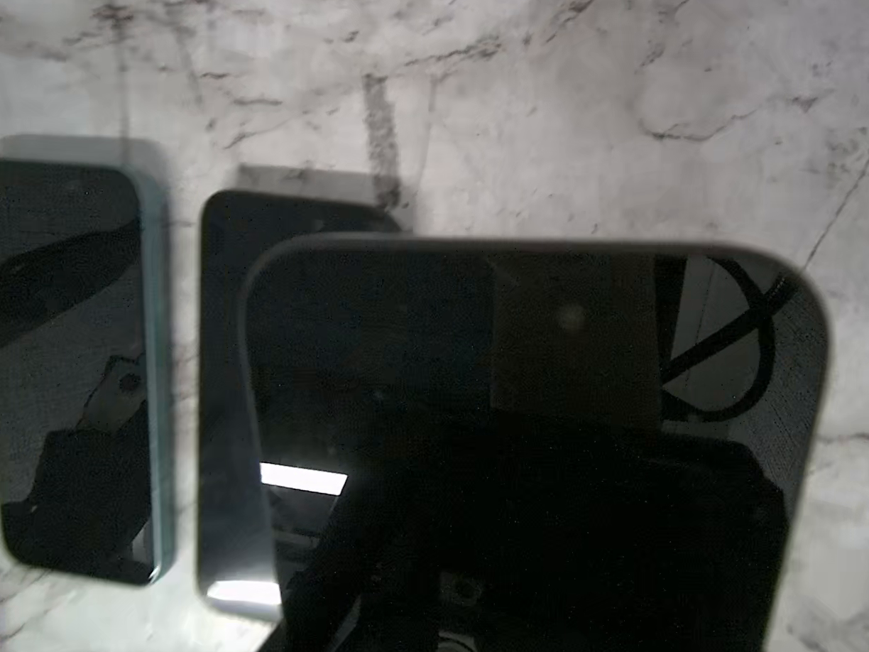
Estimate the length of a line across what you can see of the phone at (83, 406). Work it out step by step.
Physical size ~ 14.4 cm
Edges: (62, 163), (99, 577)
Size in pixels = sqrt((99 - 62)**2 + (577 - 163)**2) = 416 px
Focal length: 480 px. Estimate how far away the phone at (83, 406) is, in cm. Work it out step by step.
Depth = focal length * physical size / size in pixels = 480 * 14.4 / 416 = 16.6 cm
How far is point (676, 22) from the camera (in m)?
0.144
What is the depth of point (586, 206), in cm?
15.3
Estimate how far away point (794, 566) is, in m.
0.161
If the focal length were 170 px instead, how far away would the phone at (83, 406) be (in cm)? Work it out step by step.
Depth = focal length * physical size / size in pixels = 170 * 14.4 / 416 = 5.9 cm
